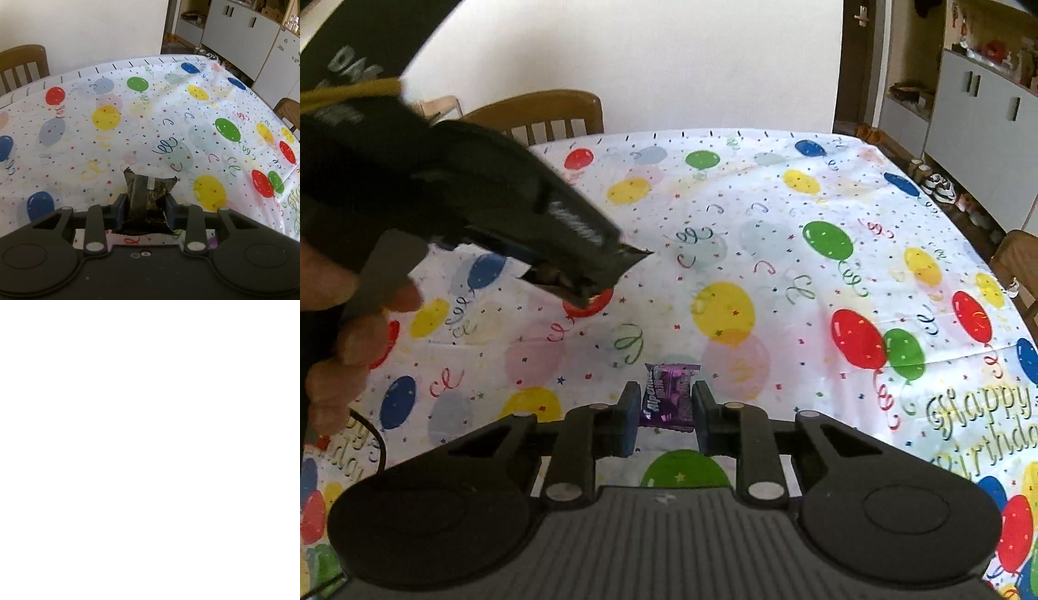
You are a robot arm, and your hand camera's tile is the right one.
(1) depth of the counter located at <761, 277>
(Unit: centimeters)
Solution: 23.7 cm
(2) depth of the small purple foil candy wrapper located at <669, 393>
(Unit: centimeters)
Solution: 13.3 cm
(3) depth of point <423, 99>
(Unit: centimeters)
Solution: 81.8 cm
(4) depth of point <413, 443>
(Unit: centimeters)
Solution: 16.8 cm
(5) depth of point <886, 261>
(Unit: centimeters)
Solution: 24.1 cm
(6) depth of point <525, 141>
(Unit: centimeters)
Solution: 72.3 cm
